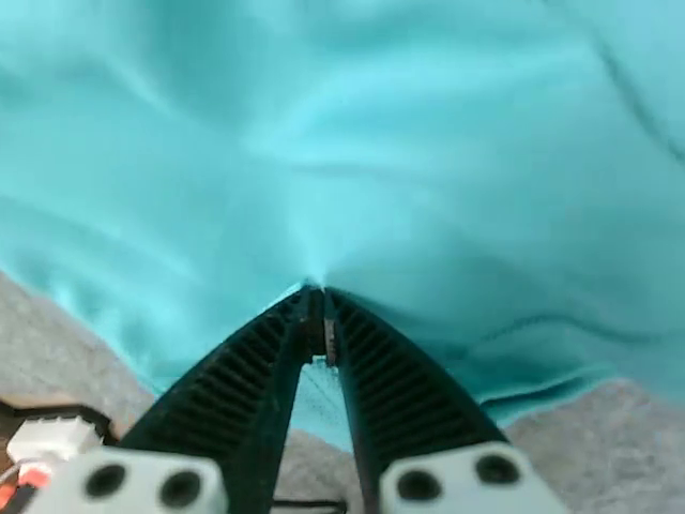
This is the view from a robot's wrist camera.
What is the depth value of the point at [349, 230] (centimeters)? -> 13.4 centimeters
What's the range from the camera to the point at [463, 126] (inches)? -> 4.3 inches
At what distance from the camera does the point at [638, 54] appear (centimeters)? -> 9.2 centimeters
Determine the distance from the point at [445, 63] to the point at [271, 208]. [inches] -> 2.4 inches
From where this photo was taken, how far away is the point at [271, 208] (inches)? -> 5.4 inches
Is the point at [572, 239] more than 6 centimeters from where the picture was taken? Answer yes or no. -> yes
